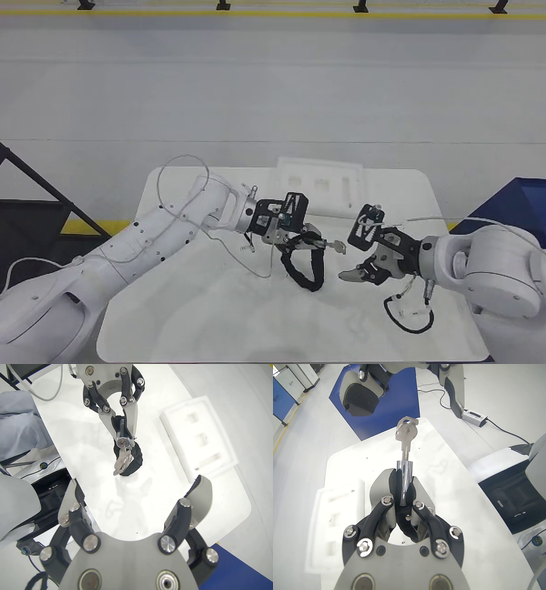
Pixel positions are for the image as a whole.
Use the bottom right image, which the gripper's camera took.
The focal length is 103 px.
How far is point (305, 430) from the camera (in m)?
2.220
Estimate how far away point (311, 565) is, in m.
0.287
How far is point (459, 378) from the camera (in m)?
0.092
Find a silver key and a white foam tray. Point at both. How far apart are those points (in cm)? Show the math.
Silver key: pixel (406, 432), depth ≈ 11.8 cm
White foam tray: pixel (322, 513), depth ≈ 37.1 cm
Gap across the image ≈ 36.3 cm
Depth gap = 37.1 - 11.8 = 25.3 cm
Total distance = √(gap across the image² + depth gap²) = √(36.3² + 25.3²) = 44.2 cm
